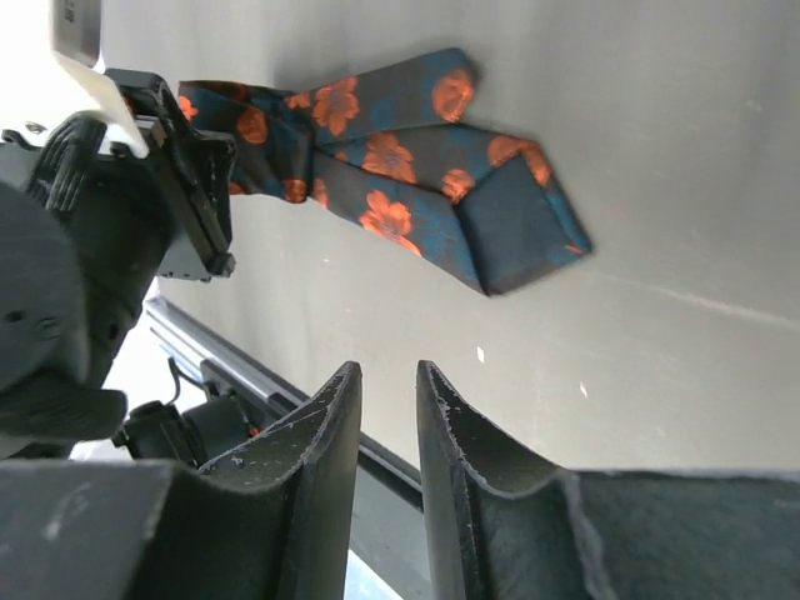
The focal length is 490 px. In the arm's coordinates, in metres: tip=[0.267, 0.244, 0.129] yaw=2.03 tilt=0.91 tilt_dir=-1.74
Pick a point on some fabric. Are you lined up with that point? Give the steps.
Fabric: pixel (376, 143)
Going straight down, the gripper lands at: (573, 281)
Offset right in the image ≈ -0.123 m
Offset up in the image ≈ 0.054 m
Image right, in the arm's axes = (cos(yaw), sin(yaw)) = (cos(2.03), sin(2.03)) = (-0.443, 0.896)
Image up, in the arm's axes = (-sin(yaw), cos(yaw)) = (-0.896, -0.443)
Move = offset right × image right + offset up × image up = -0.123 × (-0.443, 0.896) + 0.054 × (-0.896, -0.443) = (0.006, -0.134) m
New position = tip + move = (0.267, 0.244) + (0.006, -0.134) = (0.273, 0.110) m
Distance to move = √(0.006² + (-0.134)²) = 0.134 m
Lined up (within 0.02 m)? 0.134 ≥ 0.02, so no
